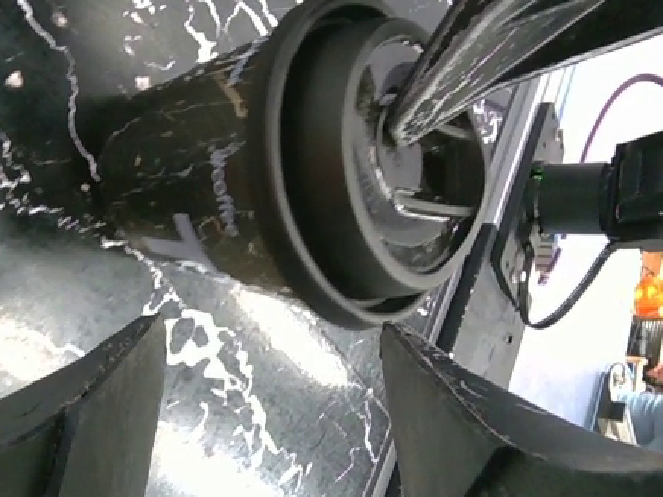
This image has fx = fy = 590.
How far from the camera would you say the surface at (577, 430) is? 85 mm.
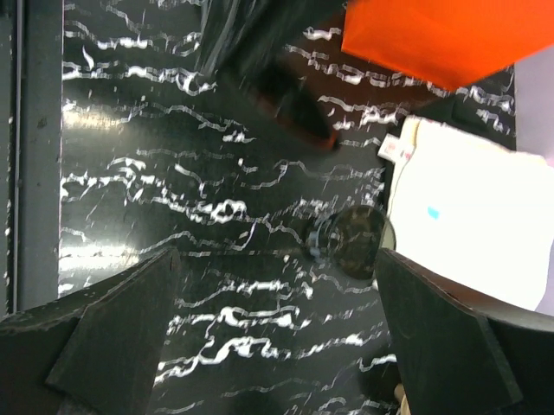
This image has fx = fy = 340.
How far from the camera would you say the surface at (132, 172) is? 381 mm.
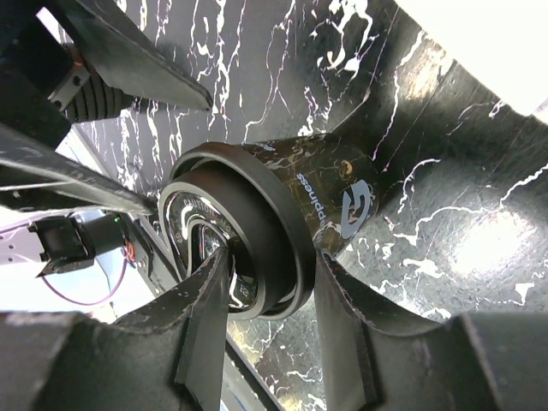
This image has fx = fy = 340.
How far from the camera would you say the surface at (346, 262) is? 244 mm.
